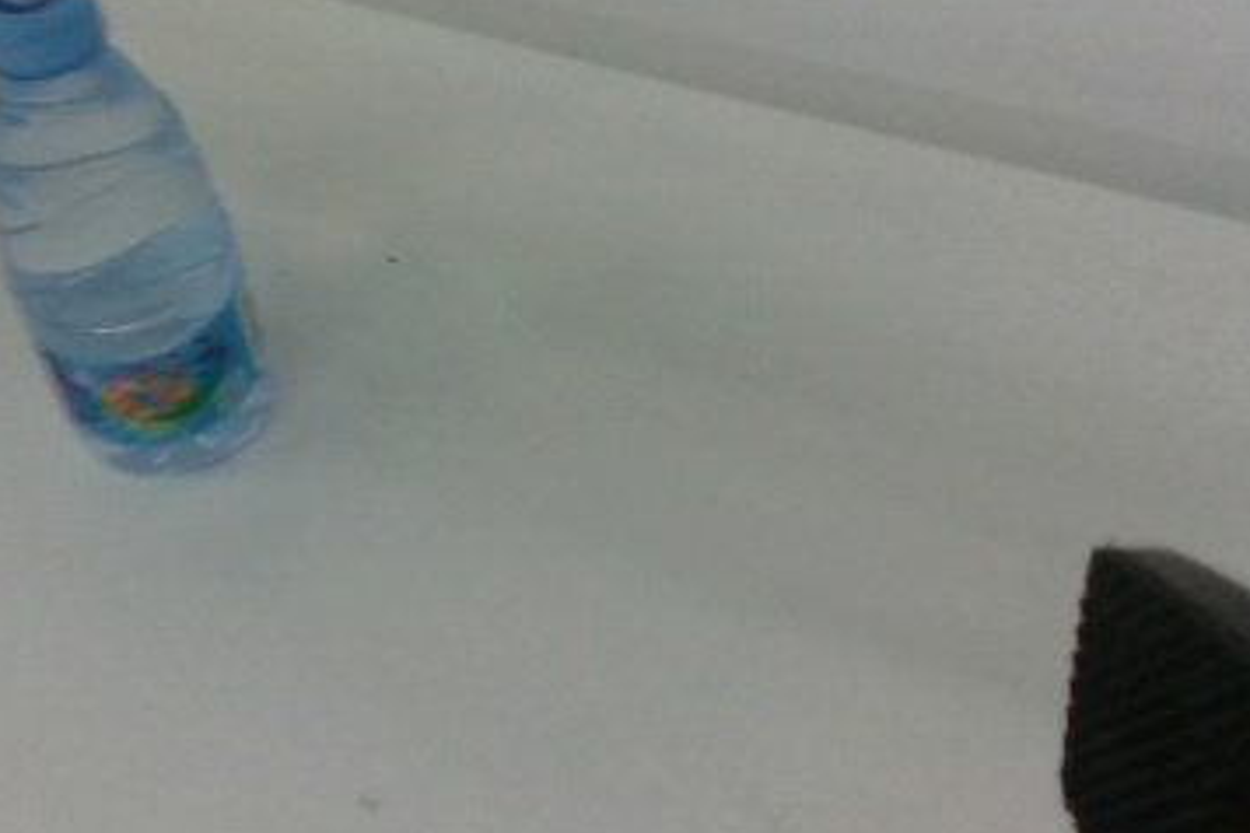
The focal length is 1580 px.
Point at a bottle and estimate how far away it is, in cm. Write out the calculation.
Location: (113, 236)
Opposite edges: (2, 259), (205, 172)
Size in the image = sqrt((205 - 2)^2 + (259 - 172)^2) = 221 px
Actual size: about 6.2 cm
Depth = focal length * actual size / size in the image = 1580 * 6.2 / 221 = 44.3 cm
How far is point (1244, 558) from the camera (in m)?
0.461
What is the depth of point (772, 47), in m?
0.638
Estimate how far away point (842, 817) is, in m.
0.411
